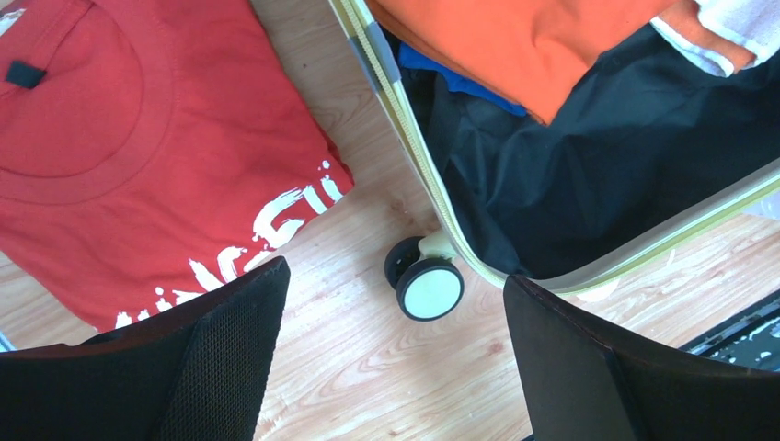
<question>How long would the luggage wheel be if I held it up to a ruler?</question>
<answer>About 69 mm.</answer>
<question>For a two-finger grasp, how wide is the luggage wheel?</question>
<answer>About 47 mm.</answer>
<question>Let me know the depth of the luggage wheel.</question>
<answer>About 298 mm.</answer>
